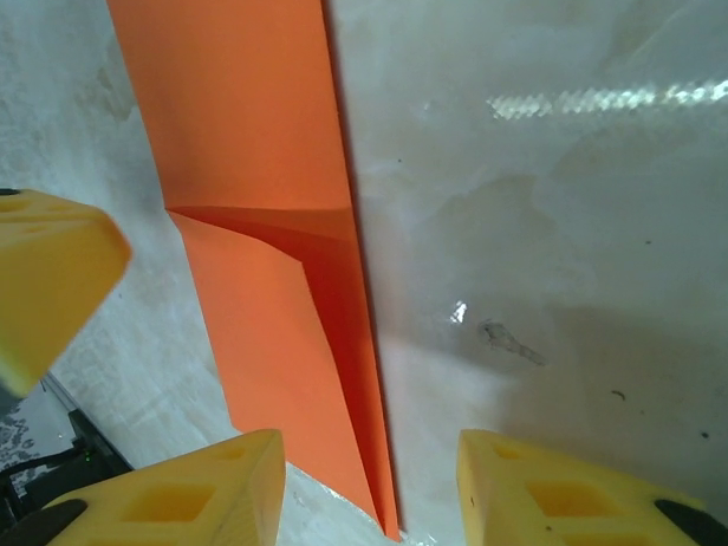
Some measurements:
Q: Depth estimate for pixel (384,508), please.
A) 13.4 cm B) 37.5 cm C) 8.0 cm D) 22.4 cm
A: A
Q: Please tell me the depth of pixel (229,20) as seen from the camera.
A) 20.5 cm B) 66.7 cm C) 11.3 cm D) 37.0 cm
A: C
Q: I need to know which is nearer the camera, pixel (423,266) or pixel (193,462).
A) pixel (193,462) B) pixel (423,266)
A: A
Q: How far away from the viewer does pixel (717,433) sit?
A) 6.7 cm B) 3.5 cm
A: A
Q: Does the camera see pixel (343,292) at a greater distance than pixel (560,383)?
A) No B) Yes
A: B
